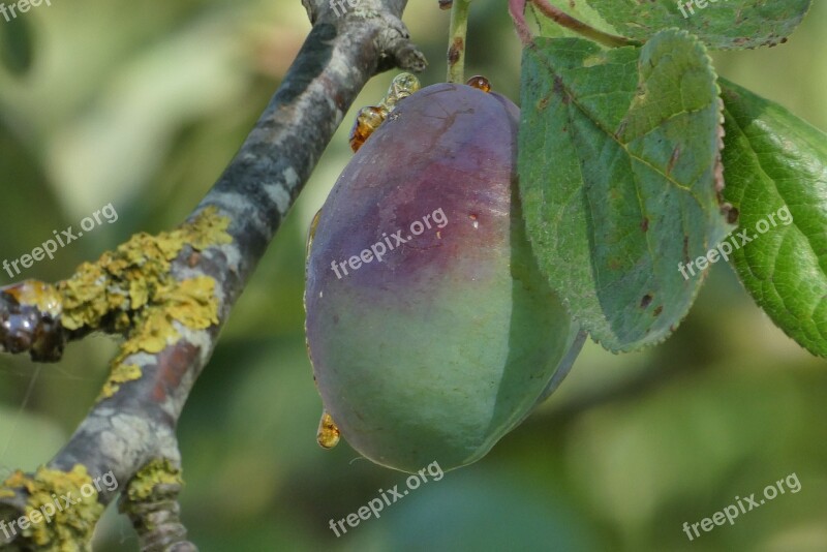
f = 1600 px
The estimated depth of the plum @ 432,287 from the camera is 20 cm.
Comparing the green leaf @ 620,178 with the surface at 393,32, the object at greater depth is the surface at 393,32.
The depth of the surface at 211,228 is 21 cm.
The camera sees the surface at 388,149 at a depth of 21 cm.
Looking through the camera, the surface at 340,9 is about 25 cm away.
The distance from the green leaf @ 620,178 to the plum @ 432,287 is 3 cm.
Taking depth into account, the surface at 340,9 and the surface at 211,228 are 5 cm apart.
